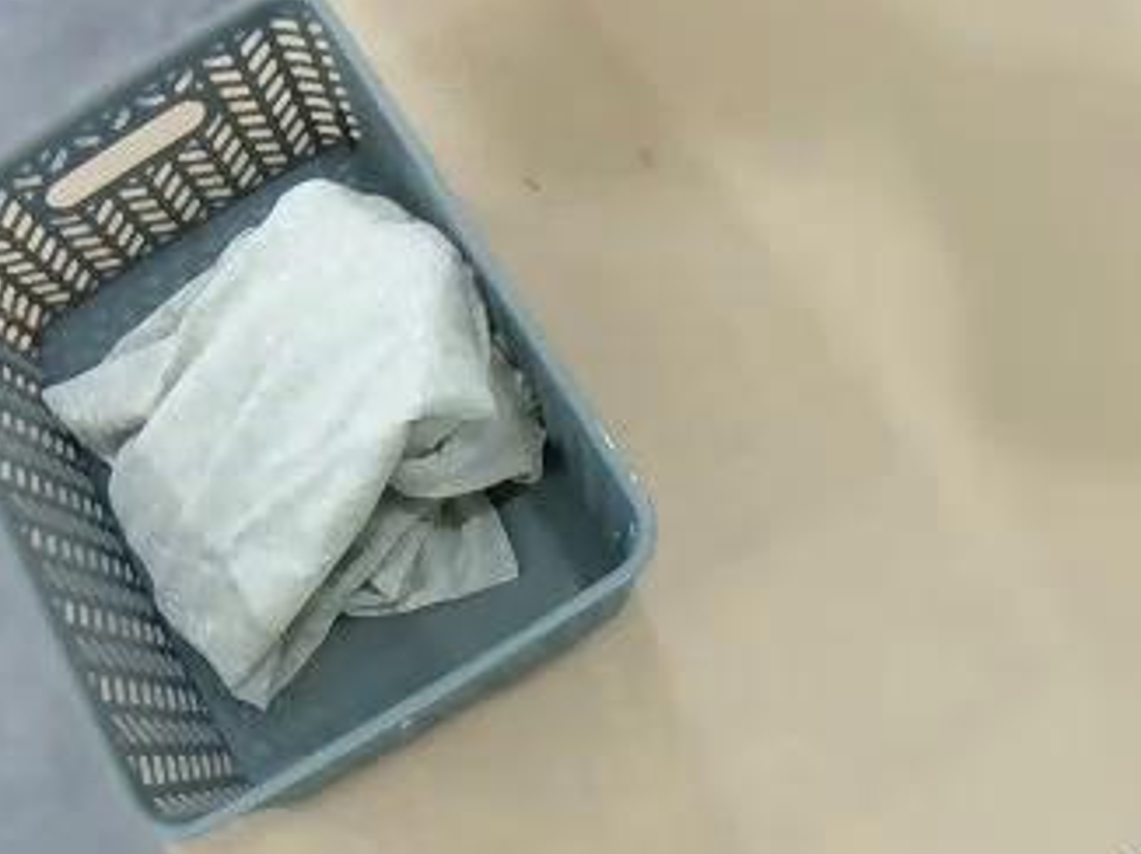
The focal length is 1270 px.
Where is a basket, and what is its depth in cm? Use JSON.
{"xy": [29, 271], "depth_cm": 57.0}
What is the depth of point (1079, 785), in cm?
53.6
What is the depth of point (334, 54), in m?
0.512
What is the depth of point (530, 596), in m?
0.568
